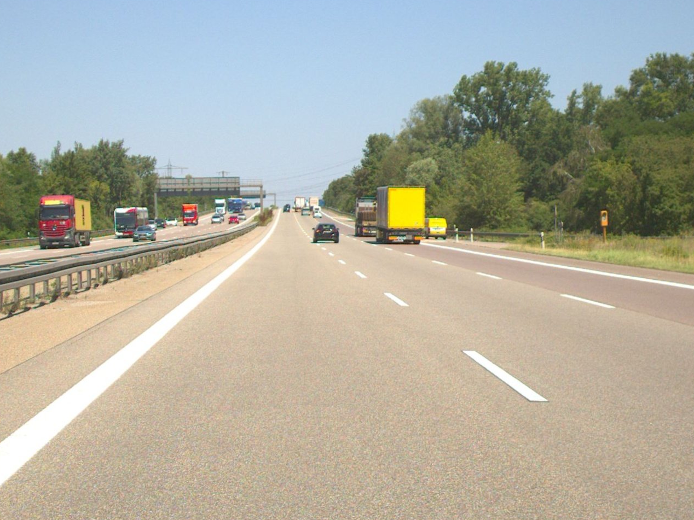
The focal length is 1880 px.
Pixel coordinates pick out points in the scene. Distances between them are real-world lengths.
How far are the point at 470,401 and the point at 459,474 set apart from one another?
182 inches

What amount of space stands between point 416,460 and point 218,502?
213 centimetres

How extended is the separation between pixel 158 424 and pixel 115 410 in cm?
117

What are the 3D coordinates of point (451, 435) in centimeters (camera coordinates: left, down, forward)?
(-74, 125, 1341)

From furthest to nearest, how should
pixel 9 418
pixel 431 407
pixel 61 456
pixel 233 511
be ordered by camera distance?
pixel 431 407 > pixel 9 418 > pixel 61 456 > pixel 233 511

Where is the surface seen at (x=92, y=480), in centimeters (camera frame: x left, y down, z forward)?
(147, 127, 1085)

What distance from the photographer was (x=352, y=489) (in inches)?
421

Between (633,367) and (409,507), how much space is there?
1014 centimetres

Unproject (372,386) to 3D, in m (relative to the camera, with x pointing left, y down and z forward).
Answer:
(-0.24, 1.15, 17.13)

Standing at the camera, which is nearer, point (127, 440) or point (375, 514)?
point (375, 514)

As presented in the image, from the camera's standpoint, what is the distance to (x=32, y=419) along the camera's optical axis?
14.1 meters

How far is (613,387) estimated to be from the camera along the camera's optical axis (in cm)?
1736

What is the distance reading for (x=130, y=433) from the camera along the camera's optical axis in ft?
43.8

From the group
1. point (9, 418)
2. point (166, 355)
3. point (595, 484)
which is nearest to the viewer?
point (595, 484)

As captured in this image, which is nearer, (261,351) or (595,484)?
(595,484)

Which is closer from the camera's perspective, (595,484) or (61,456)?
(595,484)

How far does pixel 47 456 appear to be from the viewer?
11990mm

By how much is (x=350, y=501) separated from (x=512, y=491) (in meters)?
1.01

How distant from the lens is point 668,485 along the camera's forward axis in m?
10.8

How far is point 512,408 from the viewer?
15299 millimetres

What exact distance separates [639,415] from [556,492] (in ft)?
14.0

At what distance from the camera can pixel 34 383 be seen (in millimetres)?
17194

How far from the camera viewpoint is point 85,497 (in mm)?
10187
